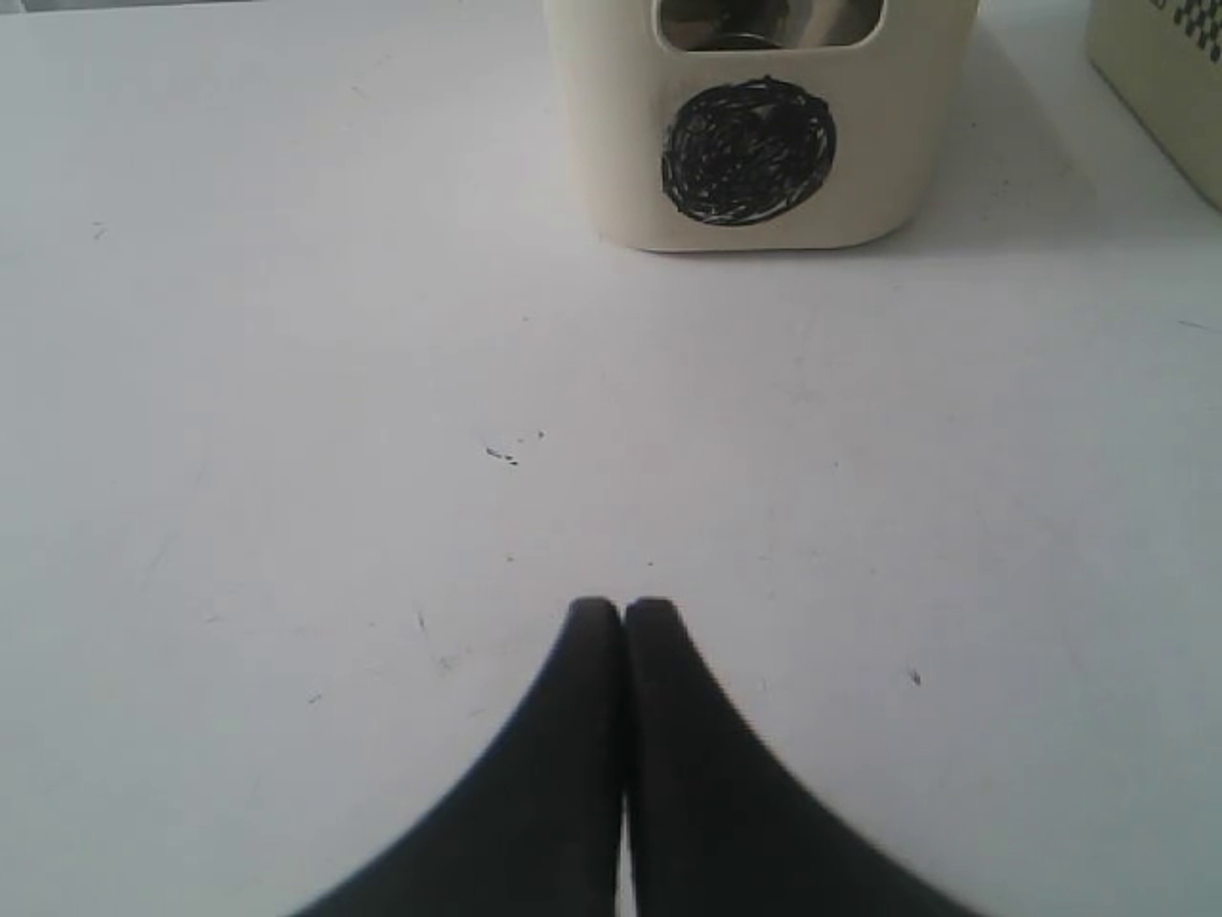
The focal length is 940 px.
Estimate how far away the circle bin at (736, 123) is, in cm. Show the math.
Physical size ≈ 14.4 cm
Opposite edges: (568, 125), (944, 125)
Size in the image = 944 − 568 = 376 px
Depth = focal length × physical size / size in the image = 940 × 14.4 / 376 = 36.0 cm
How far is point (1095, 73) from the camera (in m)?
0.52
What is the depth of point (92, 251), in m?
0.43
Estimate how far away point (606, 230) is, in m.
0.41
